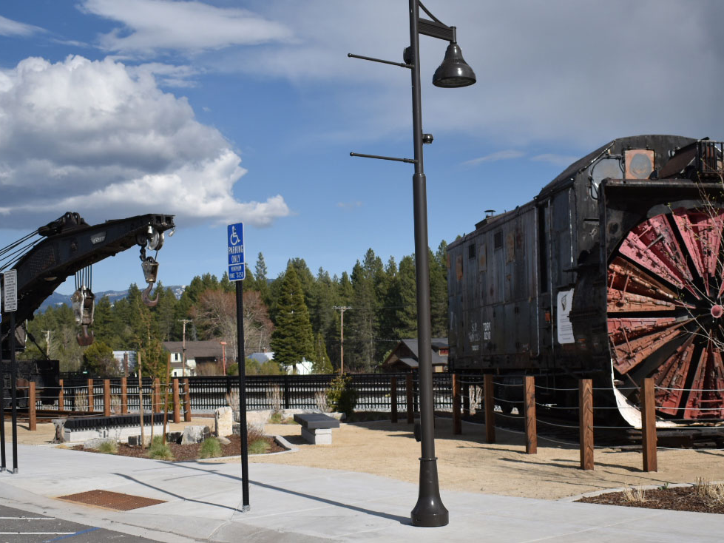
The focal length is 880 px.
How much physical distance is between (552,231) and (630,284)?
2.20 m

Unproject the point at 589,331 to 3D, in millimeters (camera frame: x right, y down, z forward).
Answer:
(4016, 1063, 15593)

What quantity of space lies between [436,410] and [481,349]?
20.2ft

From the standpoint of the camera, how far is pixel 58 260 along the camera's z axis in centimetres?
2480

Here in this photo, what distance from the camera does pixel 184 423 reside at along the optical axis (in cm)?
2335

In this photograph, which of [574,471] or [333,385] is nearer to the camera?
[574,471]

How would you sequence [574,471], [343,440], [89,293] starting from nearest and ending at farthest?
1. [574,471]
2. [343,440]
3. [89,293]

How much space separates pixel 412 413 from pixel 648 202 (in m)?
9.54

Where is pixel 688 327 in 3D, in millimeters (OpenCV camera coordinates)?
(5868, 1003, 15906)

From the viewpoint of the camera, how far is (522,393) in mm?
19845

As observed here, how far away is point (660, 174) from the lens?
56.2ft

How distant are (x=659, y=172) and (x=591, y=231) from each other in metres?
1.95

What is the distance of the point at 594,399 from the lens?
17.0 m

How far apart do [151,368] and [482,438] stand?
8.36 meters

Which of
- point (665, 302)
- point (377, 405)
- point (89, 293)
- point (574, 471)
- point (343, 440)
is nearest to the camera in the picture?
point (574, 471)

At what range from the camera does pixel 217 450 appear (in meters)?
16.4

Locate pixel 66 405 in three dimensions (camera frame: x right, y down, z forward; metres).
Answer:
(-11.02, 5.01, 32.69)

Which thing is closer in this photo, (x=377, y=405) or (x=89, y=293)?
(x=89, y=293)

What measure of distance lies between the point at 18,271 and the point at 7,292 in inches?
506

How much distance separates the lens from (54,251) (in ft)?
81.8

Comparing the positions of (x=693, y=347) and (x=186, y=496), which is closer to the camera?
(x=186, y=496)

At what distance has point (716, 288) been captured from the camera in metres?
15.9

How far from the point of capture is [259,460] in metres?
15.4
